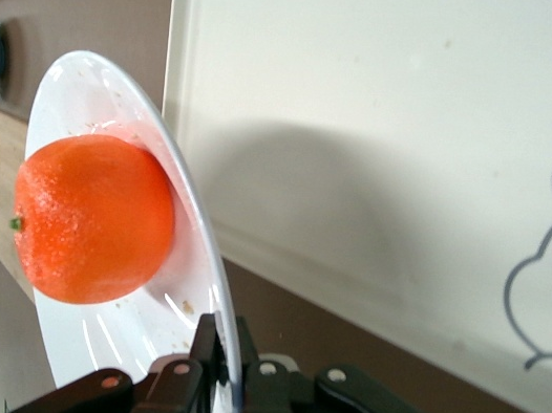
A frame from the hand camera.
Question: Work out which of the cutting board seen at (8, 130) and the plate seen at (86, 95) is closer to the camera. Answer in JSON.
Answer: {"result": "plate"}

